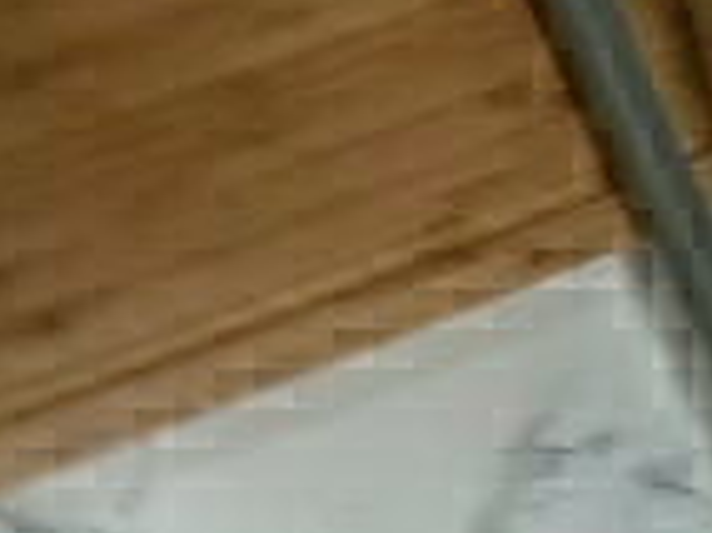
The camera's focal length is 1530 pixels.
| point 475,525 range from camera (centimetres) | 42.8 |
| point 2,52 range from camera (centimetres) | 40.3 |
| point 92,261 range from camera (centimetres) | 39.8 |
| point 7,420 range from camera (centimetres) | 38.6 |
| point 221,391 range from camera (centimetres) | 40.0 |
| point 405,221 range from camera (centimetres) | 42.0 |
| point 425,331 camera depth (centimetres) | 43.4 |
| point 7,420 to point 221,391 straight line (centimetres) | 5.6 |
